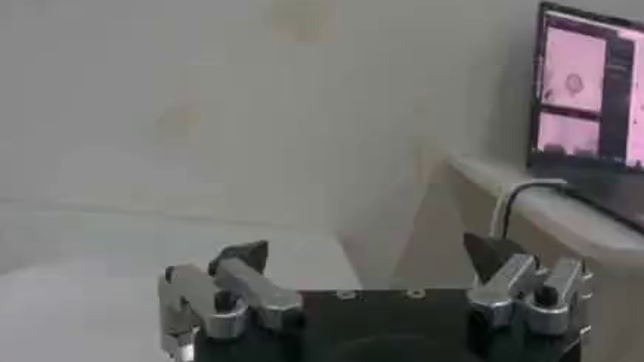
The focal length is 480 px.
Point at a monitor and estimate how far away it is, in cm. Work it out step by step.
Pixel: (624, 74)
Edges: (617, 166), (630, 22)
Span in pixels = sqrt((630 - 617)**2 + (166 - 22)**2) = 145 px
True span ~ 23.1 cm
Depth = focal length * true span / span in pixels = 480 * 23.1 / 145 = 76.5 cm
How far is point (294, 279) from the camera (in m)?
0.595
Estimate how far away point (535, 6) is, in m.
0.770
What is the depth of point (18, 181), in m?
0.651
